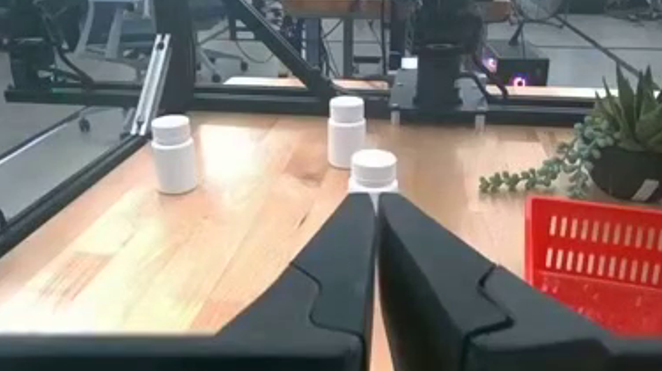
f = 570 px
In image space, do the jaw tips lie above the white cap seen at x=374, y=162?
No.
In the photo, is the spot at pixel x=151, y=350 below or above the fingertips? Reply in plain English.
In the photo, the spot at pixel x=151, y=350 is below the fingertips.
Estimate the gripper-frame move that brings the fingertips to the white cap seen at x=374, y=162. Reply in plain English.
Go 3.1 cm right, 12.0 cm down and 31.8 cm forward.
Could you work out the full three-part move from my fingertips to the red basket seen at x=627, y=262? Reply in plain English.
20.5 cm right, 16.6 cm down and 24.7 cm forward.
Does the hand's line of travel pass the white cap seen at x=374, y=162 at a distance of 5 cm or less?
No.
